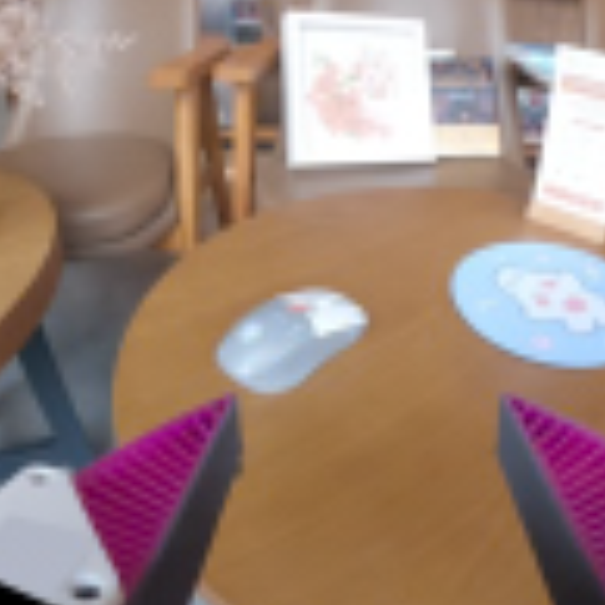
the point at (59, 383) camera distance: 76 centimeters
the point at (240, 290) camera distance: 51 centimeters
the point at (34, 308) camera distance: 51 centimeters
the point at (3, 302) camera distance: 47 centimeters
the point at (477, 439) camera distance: 36 centimeters
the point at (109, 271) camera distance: 150 centimeters
